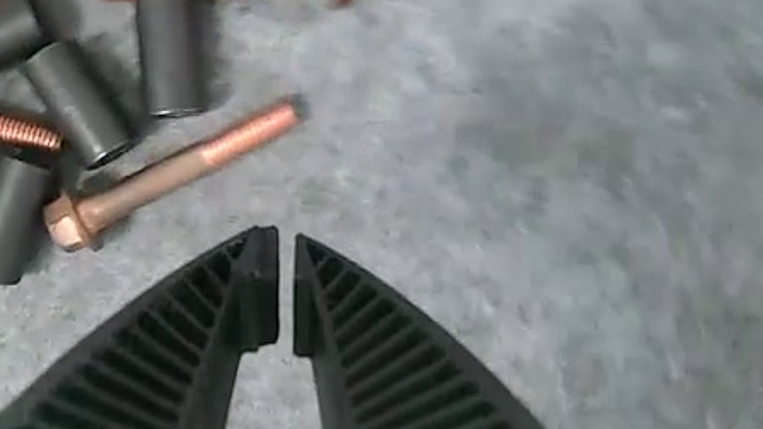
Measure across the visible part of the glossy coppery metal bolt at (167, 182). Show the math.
Real size ≈ 6.8 cm
Edges: (51, 231), (282, 134)
Apparent size = √((282 - 51)² + (231 - 134)²) = 251 px
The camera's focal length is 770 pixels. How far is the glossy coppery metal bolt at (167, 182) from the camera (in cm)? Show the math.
Depth = focal length · real size / apparent size = 770 · 6.8 / 251 = 20.9 cm
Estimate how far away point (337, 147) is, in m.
0.227
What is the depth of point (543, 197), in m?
0.228
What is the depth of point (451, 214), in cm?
22.7
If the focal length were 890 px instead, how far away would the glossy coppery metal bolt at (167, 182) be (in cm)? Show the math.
Depth = focal length · real size / apparent size = 890 · 6.8 / 251 = 24.1 cm
